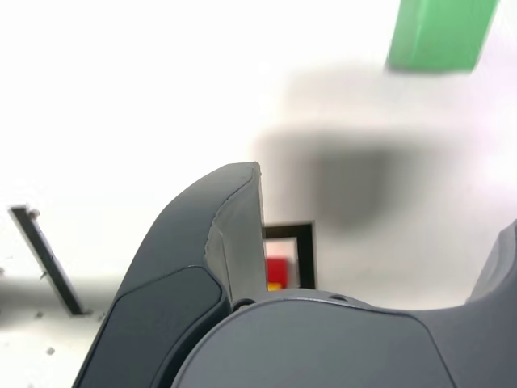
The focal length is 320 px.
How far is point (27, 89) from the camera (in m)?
0.24
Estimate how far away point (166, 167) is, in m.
0.27
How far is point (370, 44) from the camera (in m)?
0.21
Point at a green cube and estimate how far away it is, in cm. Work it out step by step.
Position in the image: (440, 34)
Edge pixels: (393, 36), (486, 36)
Size in pixels = 486 - 393 = 93 px
Physical size: about 5.2 cm
Distance from the camera = focal length * physical size / size in pixels = 320 * 5.2 / 93 = 17.9 cm
